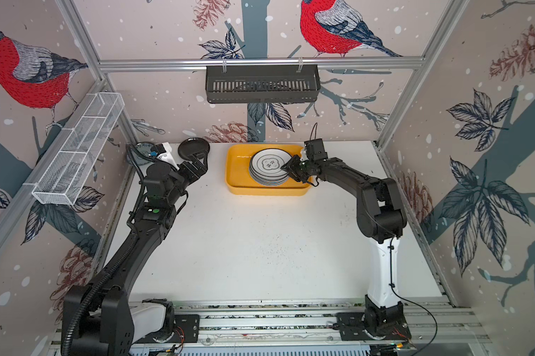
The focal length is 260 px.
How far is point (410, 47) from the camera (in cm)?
92.1
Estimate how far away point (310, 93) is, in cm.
91.9
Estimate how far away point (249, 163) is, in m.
1.085
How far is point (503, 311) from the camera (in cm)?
67.2
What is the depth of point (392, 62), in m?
0.942
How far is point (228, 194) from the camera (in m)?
1.037
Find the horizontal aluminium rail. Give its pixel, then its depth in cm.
(207, 61), 95.6 cm
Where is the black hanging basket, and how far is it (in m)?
(244, 84), 1.076 m
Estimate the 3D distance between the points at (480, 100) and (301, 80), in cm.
52.5
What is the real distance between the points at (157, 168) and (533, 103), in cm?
88.1
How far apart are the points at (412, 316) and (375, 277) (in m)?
0.289
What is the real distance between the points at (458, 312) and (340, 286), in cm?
34.4
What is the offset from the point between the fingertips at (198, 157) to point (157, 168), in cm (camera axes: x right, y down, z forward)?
-6.4, 3.2, -18.8
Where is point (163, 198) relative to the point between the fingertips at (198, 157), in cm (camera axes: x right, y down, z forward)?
-4.7, 10.4, -19.3
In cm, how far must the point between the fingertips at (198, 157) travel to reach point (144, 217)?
27.0
